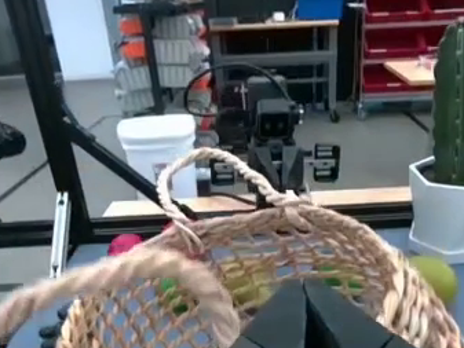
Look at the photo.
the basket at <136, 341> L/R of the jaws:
left
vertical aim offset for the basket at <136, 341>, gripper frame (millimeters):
down: 206
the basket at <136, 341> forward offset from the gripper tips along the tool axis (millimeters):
264
